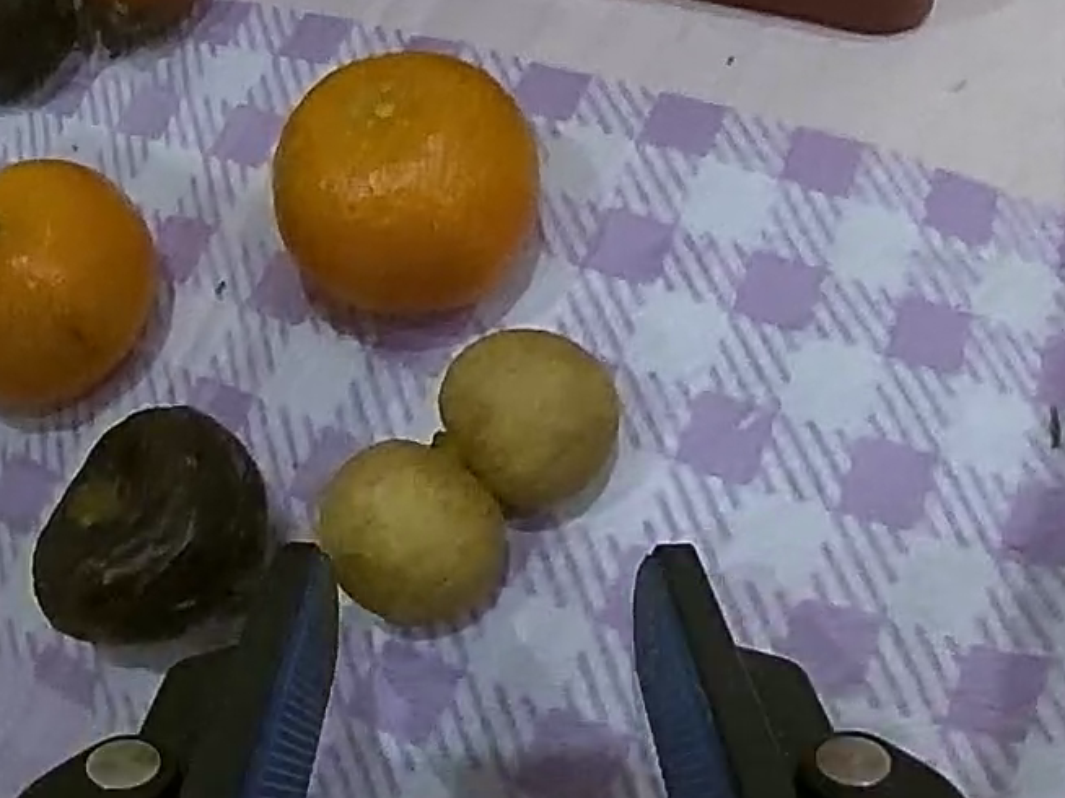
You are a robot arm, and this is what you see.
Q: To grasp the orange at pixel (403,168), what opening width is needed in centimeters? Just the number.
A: 4.0
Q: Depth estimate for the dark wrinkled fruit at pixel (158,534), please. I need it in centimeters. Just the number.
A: 12.6
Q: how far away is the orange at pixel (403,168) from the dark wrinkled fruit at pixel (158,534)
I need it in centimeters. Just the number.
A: 6.1
